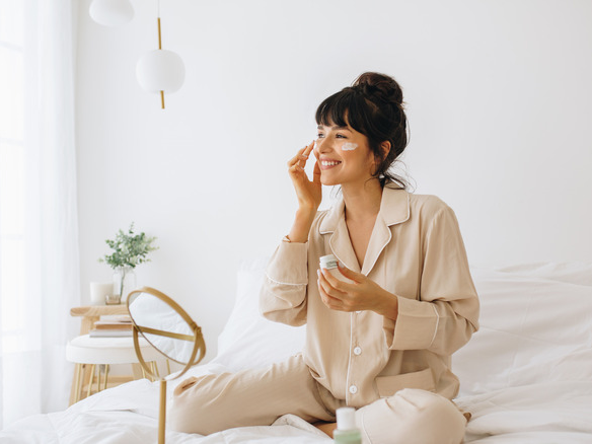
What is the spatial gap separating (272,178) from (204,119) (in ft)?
1.67

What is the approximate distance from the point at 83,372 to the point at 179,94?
4.61ft

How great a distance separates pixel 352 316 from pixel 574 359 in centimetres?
71

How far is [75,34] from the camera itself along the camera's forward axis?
126 inches

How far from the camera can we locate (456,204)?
7.39 ft

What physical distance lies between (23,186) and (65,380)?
95cm

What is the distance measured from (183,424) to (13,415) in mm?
1618

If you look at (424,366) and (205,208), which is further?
(205,208)

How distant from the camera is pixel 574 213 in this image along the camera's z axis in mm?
2034

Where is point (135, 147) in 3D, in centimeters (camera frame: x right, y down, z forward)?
(-84, -39, 308)

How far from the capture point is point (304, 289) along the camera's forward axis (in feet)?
5.07

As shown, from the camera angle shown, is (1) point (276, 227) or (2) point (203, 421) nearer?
(2) point (203, 421)

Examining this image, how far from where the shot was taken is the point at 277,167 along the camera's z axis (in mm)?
2685

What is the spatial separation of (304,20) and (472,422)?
1.95 m

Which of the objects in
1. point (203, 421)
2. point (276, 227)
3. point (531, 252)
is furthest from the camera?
point (276, 227)

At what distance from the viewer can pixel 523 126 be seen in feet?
7.01

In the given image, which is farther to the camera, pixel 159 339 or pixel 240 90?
pixel 240 90

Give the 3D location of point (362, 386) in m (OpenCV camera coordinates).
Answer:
(0.16, 0.39, 1.40)

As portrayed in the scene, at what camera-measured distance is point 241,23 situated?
9.29 feet

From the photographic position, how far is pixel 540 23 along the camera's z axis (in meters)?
2.12

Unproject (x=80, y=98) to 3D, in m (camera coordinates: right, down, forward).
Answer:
(-1.17, -0.67, 3.21)

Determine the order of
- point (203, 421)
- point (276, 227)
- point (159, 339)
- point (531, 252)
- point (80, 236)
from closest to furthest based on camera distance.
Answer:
point (159, 339)
point (203, 421)
point (531, 252)
point (276, 227)
point (80, 236)

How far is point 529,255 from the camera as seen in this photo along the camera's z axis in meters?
2.11
